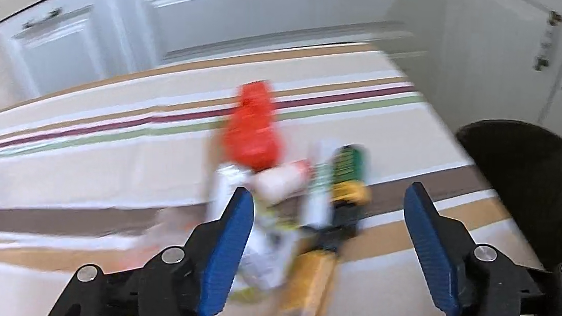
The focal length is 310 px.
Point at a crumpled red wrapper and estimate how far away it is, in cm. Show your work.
Location: (251, 129)
Edges: (221, 135), (275, 122)
Span in pixels = √((275 - 221)² + (135 - 122)²) = 56 px
Actual span ≈ 4.6 cm
Depth = focal length · actual span / span in pixels = 310 · 4.6 / 56 = 25.5 cm
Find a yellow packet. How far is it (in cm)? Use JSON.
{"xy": [308, 292], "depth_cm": 15.1}
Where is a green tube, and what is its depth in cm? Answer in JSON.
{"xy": [350, 175], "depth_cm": 21.8}
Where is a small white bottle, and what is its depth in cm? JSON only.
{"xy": [281, 180], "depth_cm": 21.5}
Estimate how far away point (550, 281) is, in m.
0.06
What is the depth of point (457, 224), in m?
0.09
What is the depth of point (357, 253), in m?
0.19
